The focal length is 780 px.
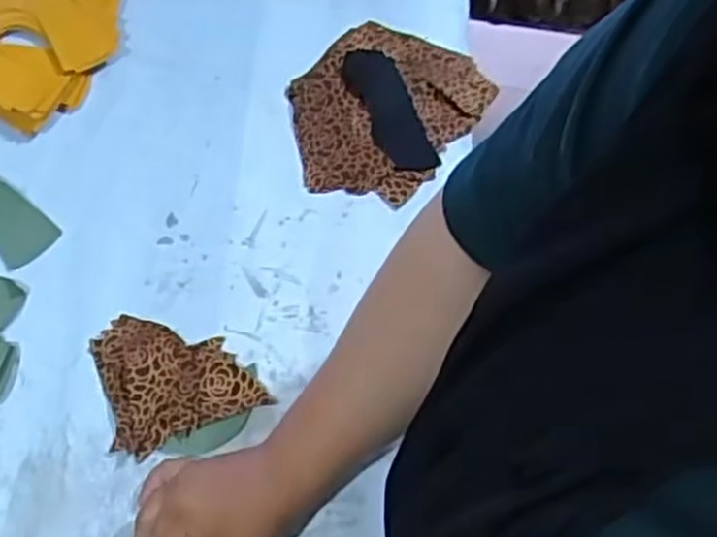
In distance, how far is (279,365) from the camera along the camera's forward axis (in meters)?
0.649

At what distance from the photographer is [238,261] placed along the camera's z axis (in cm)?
69.0

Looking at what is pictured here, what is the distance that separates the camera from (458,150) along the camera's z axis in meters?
0.755

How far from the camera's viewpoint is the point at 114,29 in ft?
2.562

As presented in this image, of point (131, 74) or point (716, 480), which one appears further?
point (131, 74)

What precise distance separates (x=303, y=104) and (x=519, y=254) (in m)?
0.457

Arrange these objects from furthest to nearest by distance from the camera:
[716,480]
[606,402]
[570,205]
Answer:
[570,205]
[606,402]
[716,480]

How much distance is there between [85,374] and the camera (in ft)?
2.074

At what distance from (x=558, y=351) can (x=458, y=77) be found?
21.06 inches

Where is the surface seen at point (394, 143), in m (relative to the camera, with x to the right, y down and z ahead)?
(0.034, -0.119, 0.746)

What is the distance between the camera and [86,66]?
0.763 m

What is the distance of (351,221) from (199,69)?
231mm

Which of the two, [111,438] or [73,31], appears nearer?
[111,438]

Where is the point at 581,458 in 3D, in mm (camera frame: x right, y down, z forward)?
(81, 69, 287)

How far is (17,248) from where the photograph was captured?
0.675m

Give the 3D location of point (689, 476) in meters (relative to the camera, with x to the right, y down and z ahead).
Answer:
(0.108, 0.068, 0.259)

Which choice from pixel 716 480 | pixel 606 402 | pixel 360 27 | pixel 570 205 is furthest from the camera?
pixel 360 27

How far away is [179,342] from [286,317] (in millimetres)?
94

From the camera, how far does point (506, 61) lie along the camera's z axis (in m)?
1.679

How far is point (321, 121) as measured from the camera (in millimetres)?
754

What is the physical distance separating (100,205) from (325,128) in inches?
8.82

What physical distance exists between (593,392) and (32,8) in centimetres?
71.2
